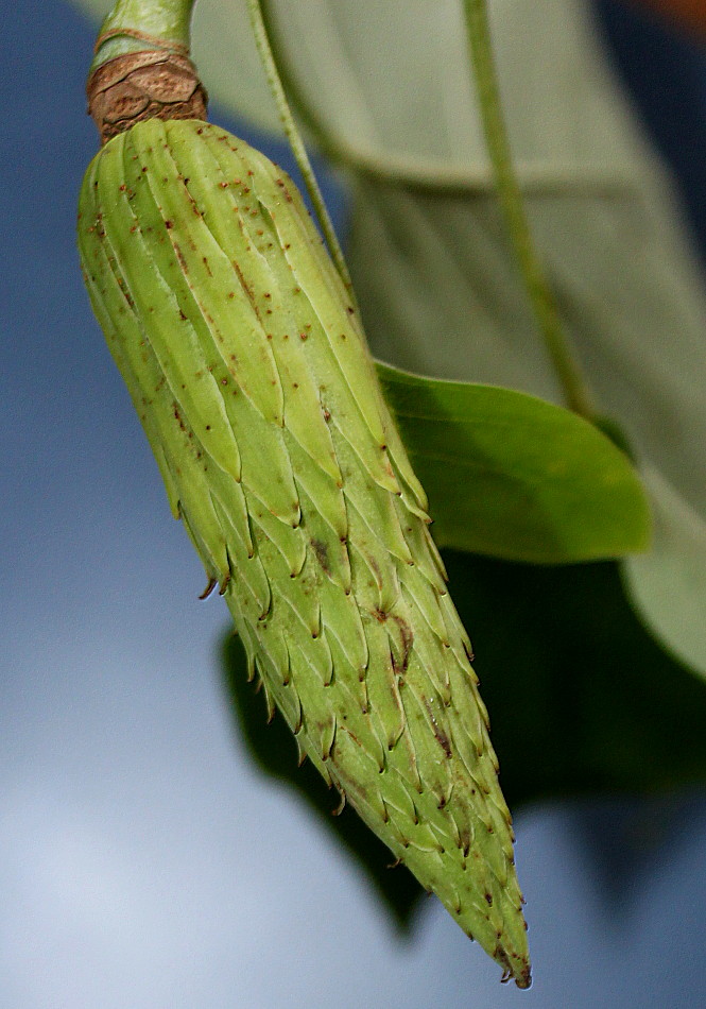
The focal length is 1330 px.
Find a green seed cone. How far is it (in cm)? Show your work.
Position in the image: (302, 495)
Endpoints: (136, 125), (524, 986)
Apparent size = √((524 - 136)² + (986 - 125)²) = 944 px
Real size ≈ 8.3 cm
Depth = focal length · real size / apparent size = 1330 · 8.3 / 944 = 11.7 cm
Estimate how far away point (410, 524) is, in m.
0.121
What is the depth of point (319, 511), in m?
0.116
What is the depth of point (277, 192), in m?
0.120
